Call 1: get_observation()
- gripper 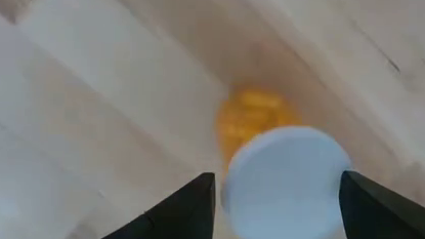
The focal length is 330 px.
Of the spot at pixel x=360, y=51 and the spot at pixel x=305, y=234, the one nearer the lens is the spot at pixel x=305, y=234.
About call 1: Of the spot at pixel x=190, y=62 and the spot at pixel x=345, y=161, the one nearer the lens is the spot at pixel x=345, y=161.
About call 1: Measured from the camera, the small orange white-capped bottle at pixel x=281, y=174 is 10.6 cm away.
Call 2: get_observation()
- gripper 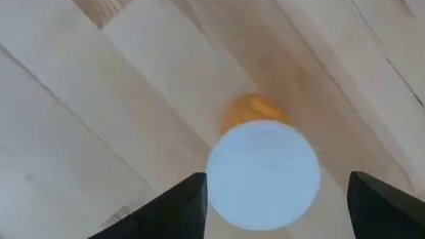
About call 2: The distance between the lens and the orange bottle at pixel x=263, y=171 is 11.5 cm.
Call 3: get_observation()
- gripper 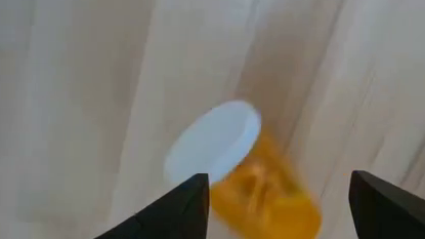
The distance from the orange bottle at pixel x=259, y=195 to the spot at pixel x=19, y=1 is 11.9 cm.
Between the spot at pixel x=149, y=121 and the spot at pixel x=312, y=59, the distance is 8.1 cm.
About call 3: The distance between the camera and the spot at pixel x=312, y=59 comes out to 15.2 cm.
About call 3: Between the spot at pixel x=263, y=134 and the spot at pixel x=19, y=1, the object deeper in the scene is the spot at pixel x=263, y=134.
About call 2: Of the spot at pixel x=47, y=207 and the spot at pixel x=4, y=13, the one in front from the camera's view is the spot at pixel x=4, y=13.
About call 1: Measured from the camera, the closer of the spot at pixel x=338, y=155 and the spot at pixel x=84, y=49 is the spot at pixel x=338, y=155.
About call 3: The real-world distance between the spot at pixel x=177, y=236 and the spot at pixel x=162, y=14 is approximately 9.5 cm.
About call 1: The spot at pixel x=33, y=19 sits 15.4 cm from the camera.
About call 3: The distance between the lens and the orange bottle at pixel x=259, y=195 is 13.6 cm.
